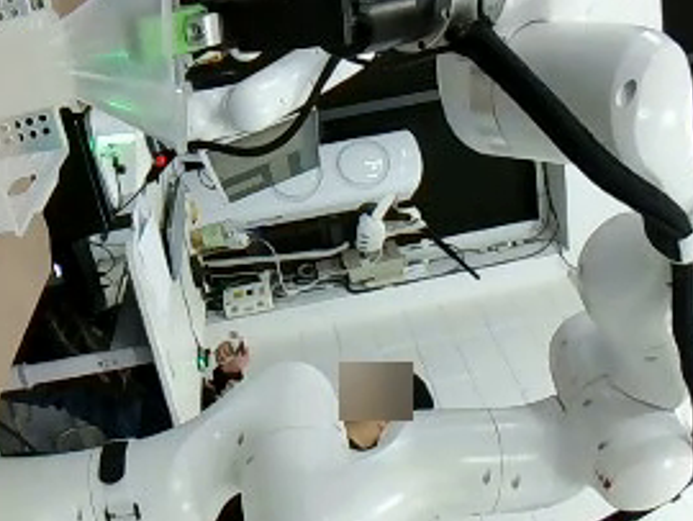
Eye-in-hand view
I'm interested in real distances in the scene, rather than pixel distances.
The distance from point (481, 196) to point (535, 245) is 0.45 metres.
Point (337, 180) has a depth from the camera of 4.13 metres.
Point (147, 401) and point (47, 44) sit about 2.19 metres from each other.
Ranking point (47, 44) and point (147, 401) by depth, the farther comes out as point (147, 401).
